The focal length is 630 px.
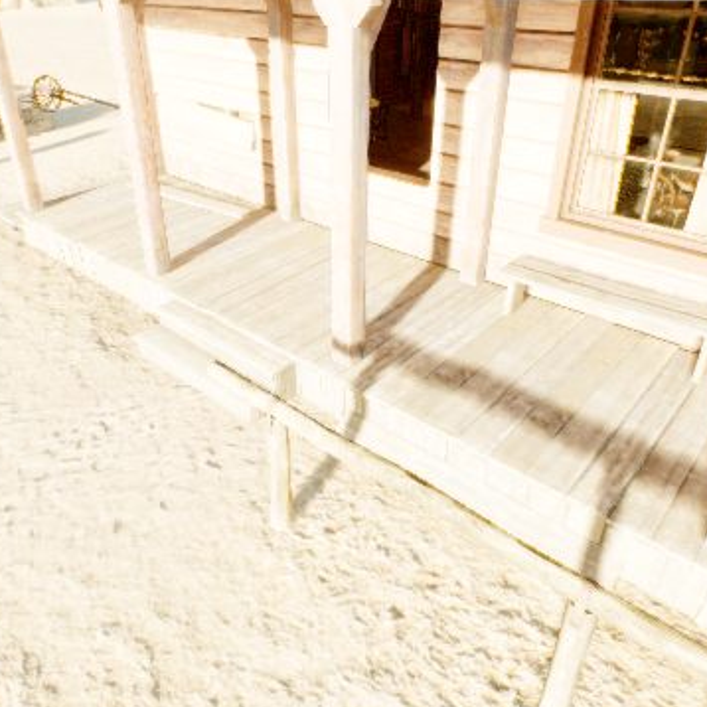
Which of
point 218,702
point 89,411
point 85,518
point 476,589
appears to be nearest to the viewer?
point 218,702

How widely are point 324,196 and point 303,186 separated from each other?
1.11 ft

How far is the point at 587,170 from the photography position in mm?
5198

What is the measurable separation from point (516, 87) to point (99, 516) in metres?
4.47

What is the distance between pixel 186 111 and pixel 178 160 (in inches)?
30.8

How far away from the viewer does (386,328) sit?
531cm

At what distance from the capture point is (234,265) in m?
6.29

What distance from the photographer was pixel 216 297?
5.76m

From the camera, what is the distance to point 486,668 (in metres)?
3.41

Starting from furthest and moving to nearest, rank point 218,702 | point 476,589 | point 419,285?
point 419,285
point 476,589
point 218,702

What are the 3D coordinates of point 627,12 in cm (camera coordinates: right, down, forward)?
(196, -246, 452)

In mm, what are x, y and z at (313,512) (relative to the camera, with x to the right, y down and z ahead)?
(-280, 1034, 4235)

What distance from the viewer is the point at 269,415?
3.55 m

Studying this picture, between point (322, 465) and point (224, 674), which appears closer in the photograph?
point (224, 674)

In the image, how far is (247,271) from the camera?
6.18 meters

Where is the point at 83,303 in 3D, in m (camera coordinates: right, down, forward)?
(-2.86, -0.54, 6.50)

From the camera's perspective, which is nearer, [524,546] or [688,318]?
[524,546]

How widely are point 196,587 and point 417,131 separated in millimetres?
8732

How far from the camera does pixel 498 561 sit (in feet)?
13.0

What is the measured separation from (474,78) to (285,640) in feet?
14.5

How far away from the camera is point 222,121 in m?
7.43

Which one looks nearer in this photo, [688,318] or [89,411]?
[688,318]

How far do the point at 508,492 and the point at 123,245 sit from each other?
475 cm
